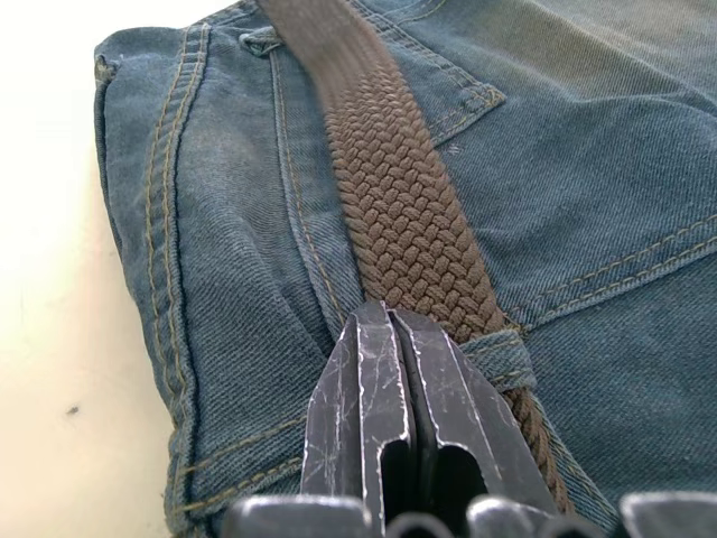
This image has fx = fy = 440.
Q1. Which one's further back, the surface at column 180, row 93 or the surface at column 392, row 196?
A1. surface at column 180, row 93

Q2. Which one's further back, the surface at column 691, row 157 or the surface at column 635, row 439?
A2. surface at column 691, row 157

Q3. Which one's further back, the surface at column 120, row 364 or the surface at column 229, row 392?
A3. surface at column 120, row 364

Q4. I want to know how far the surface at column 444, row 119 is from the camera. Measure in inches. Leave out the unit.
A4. 5.8

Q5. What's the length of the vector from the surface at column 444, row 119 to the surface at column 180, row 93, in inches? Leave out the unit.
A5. 3.7

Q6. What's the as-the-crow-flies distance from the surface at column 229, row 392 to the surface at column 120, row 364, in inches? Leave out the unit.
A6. 2.2

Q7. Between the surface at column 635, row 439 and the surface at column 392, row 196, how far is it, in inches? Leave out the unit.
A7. 3.1

